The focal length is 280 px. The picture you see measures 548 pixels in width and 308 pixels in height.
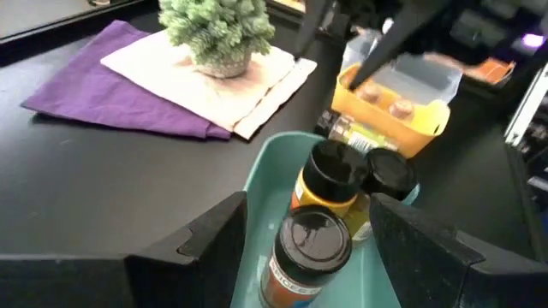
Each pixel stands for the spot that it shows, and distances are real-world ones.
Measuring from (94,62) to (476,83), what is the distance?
711 mm

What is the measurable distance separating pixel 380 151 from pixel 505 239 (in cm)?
24.8

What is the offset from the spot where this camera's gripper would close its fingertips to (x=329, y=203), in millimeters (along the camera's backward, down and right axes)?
(-90, 14, 28)

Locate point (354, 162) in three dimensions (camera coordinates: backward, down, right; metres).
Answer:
(-0.204, 0.004, 0.057)

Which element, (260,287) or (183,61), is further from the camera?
(183,61)

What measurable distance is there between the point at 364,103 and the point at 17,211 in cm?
38.5

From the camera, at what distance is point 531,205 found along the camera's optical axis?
1.246 feet

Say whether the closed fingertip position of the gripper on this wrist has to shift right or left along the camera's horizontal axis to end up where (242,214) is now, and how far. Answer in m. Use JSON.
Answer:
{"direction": "left", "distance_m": 0.022}

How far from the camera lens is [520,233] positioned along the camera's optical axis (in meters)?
0.35

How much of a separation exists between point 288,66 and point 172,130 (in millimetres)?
256

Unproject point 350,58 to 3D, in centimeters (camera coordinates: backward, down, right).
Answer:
(-46.1, -16.4, 12.4)

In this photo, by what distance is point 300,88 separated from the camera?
465 mm

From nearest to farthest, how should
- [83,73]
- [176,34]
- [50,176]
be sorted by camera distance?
[50,176] < [176,34] < [83,73]

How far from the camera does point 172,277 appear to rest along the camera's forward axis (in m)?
0.05

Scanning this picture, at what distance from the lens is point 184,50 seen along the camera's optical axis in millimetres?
450

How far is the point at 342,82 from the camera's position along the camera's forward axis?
40.2 centimetres

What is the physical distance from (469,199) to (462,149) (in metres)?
0.11

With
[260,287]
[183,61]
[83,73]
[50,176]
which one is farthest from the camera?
[183,61]

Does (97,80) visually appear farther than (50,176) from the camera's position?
Yes

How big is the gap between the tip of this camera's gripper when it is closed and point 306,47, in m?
0.10

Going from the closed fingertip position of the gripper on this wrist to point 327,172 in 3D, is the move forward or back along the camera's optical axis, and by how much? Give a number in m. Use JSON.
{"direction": "forward", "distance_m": 0.083}

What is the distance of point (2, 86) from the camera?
1.106ft

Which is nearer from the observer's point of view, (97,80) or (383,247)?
(383,247)

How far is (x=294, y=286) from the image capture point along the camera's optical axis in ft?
0.56

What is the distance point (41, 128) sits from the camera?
30.8 centimetres

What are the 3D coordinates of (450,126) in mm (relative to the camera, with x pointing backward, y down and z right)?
(-485, -55, 307)

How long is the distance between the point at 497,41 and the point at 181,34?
12.39 inches
